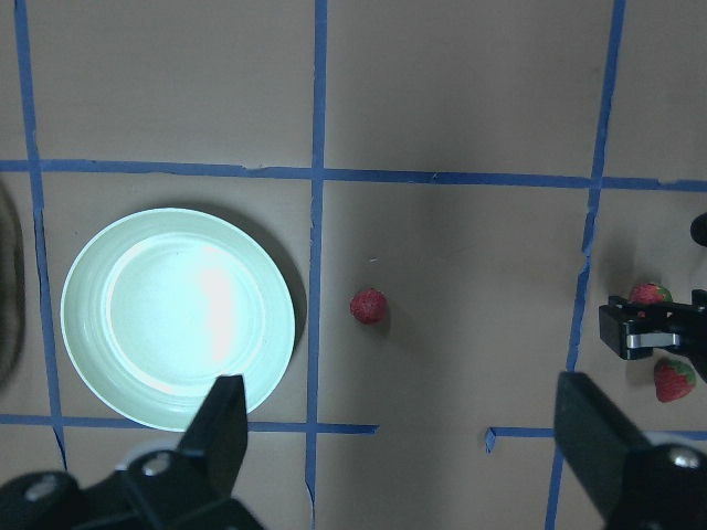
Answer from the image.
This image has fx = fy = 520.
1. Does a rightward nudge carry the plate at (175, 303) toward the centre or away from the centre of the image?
Toward the centre
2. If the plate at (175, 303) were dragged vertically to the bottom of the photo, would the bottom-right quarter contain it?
No
